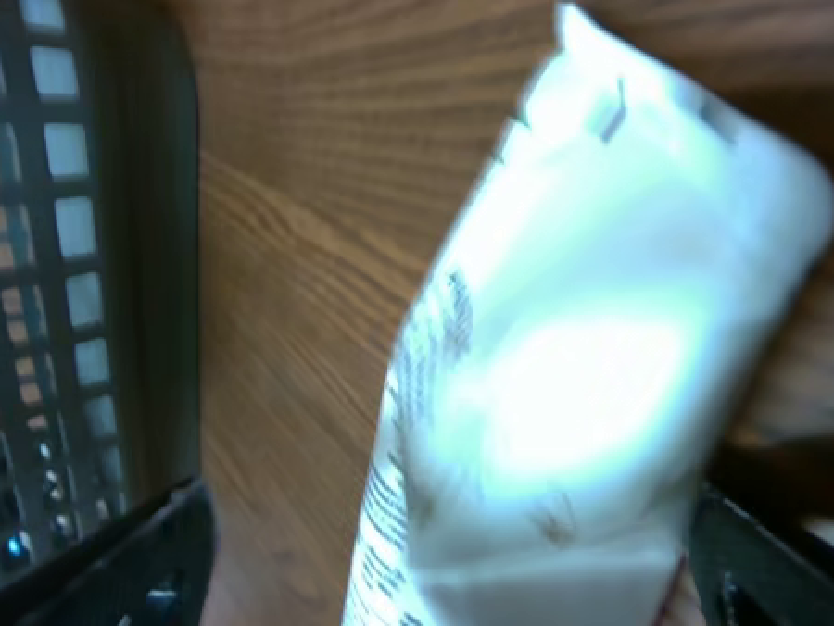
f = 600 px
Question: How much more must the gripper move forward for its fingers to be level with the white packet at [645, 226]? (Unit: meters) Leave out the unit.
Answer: 0.011

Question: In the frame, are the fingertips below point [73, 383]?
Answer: yes

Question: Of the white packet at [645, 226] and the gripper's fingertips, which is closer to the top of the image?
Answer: the white packet at [645, 226]

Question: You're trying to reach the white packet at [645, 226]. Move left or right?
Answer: right

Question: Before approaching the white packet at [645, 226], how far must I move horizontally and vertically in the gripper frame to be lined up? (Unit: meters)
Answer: 0.028 right, then 0.043 up

